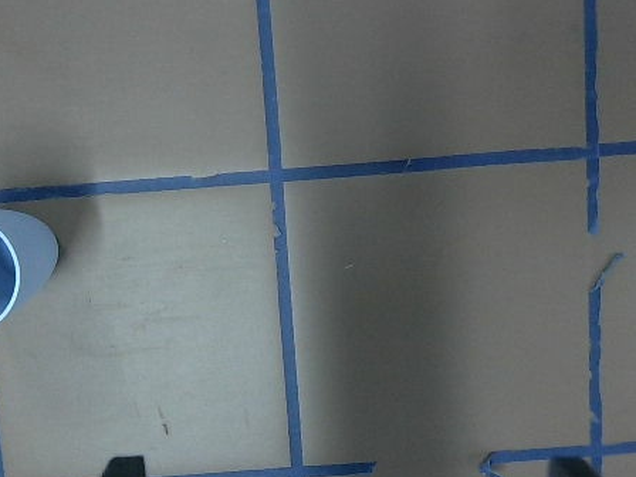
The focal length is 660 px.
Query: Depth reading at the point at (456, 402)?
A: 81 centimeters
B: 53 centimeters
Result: B: 53 centimeters
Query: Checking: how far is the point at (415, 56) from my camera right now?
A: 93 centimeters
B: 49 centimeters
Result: B: 49 centimeters
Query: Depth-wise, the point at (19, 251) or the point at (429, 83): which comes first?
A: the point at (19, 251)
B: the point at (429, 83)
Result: A: the point at (19, 251)
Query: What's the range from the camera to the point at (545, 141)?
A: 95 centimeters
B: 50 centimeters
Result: B: 50 centimeters
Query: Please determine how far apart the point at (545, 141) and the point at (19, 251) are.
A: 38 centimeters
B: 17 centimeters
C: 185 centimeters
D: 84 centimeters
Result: A: 38 centimeters
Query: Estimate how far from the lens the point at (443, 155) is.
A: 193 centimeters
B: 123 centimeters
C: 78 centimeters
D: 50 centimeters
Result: D: 50 centimeters
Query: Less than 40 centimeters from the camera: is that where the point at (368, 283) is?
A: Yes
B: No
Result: B: No
